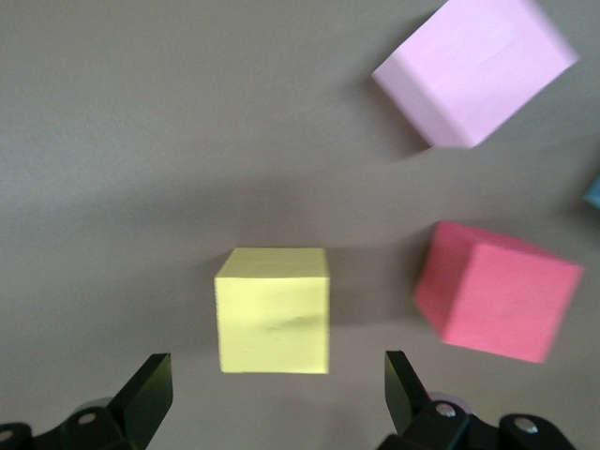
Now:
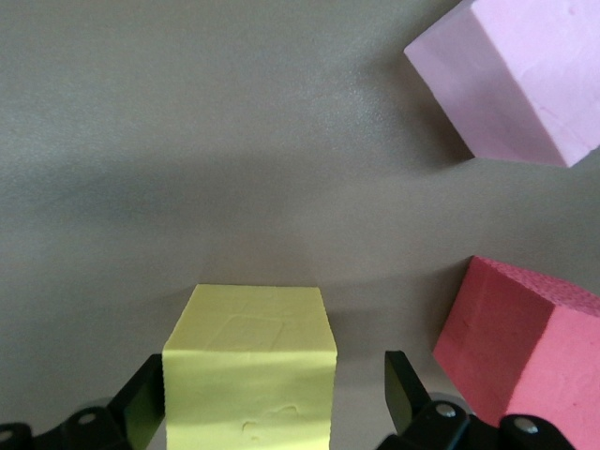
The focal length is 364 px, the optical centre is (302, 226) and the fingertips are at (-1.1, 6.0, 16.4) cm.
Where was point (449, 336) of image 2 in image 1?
[423, 281]
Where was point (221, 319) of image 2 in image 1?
[252, 264]
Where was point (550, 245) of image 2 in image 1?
[500, 209]
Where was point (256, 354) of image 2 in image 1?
[274, 279]
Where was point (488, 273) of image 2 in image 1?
[447, 231]
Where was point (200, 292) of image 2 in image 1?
[237, 251]
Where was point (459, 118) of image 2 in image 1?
[412, 119]
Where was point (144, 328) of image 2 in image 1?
[200, 281]
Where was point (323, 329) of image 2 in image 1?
[322, 267]
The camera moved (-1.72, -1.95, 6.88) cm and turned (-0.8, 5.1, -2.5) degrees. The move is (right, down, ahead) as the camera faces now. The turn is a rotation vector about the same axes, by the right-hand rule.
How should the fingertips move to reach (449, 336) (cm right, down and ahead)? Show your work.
Same point in image 1: (423, 281)
Lens distortion: small
Corrected for the turn = (423, 281) rotated by (0.8, -5.1, 2.5) degrees = (385, 279)
Disparity in x = 385 − 449 = -64 px
Pixels from centre = 385 − 302 = 83 px
Depth = (focal length × move right − pixels from centre × move ahead) / disparity = (364 × (-1.72) − 83 × 6.88) / (-64) = (-626.08 − 571.04) / (-64) = -1197.12 / (-64) = 18.7 cm
Right of the camera = (x − centre x) × depth / focal length = (449 − 302) × 18.7 / 364 = 7.6 cm
Down from the camera = (y − centre y) × depth / focal length = (336 − 226) × 18.7 / 364 = 5.7 cm
From the fingertips = (right, down, depth) − fingertips = (7.6, 5.7, 18.7) − (-1.1, 6.0, 16.4) = (8.7, -0.3, 2.3) cm
Between the fingers? no
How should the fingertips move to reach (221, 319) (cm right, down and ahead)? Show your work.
Same point in image 1: (252, 264)
Lens distortion: small
Corrected for the turn = (252, 264) rotated by (0.8, -5.1, 2.5) degrees = (217, 256)
Disparity in y = 256 − 319 = -63 px
Pixels from centre = 256 − 226 = 30 px
Depth = (focal length × move down − pixels from centre × move ahead) / disparity = (364 × (-1.95) − 30 × 6.88) / (-63) = (-709.8 − 206.4) / (-63) = -916.2 / (-63) = 14.5 cm
Right of the camera = (x − centre x) × depth / focal length = (221 − 302) × 14.5 / 364 = -3.2 cm
Down from the camera = (y − centre y) × depth / focal length = (319 − 226) × 14.5 / 364 = 3.7 cm
From the fingertips = (right, down, depth) − fingertips = (-3.2, 3.7, 14.5) − (-1.1, 6.0, 16.4) = (-2.1, -2.3, -1.9) cm
Between the fingers? no
